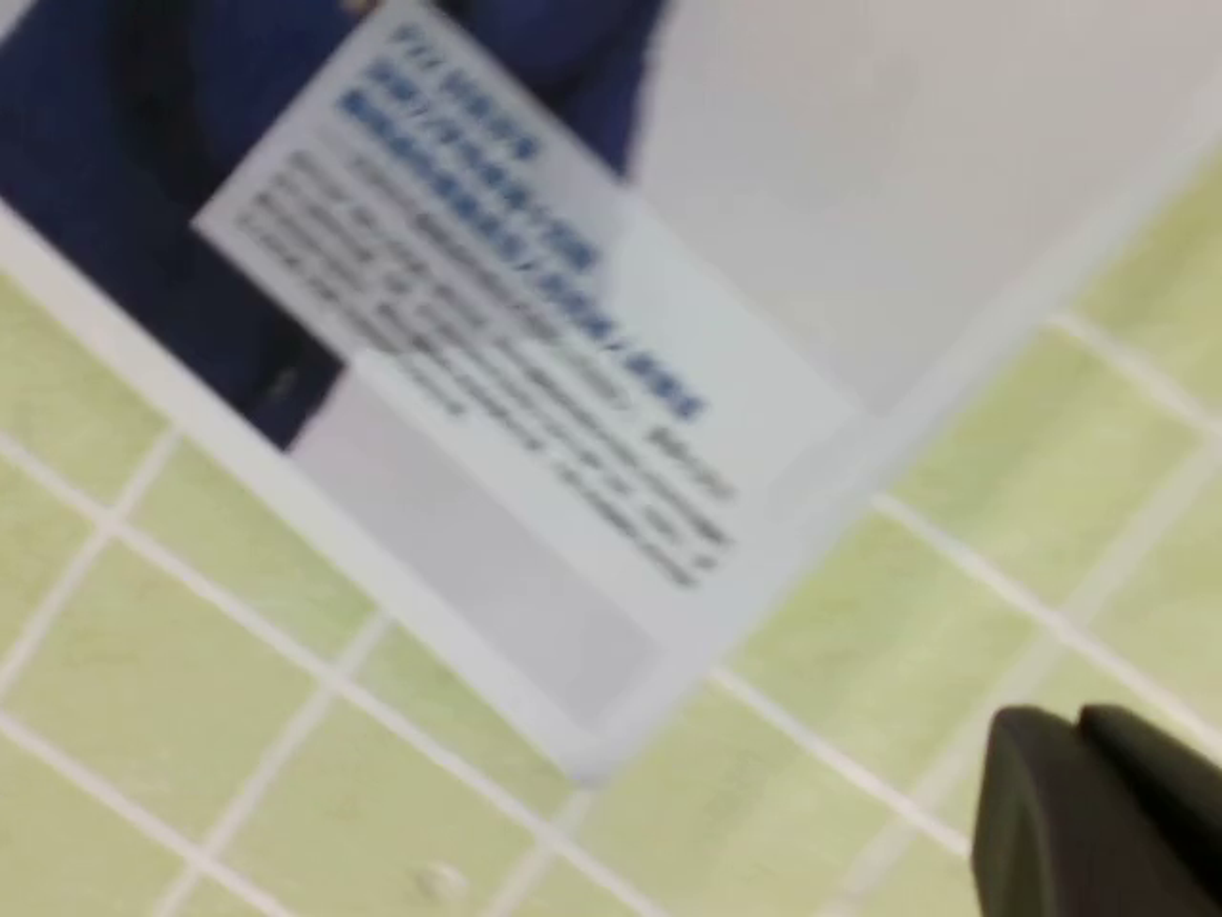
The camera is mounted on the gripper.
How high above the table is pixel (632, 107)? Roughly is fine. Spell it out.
Zero centimetres.

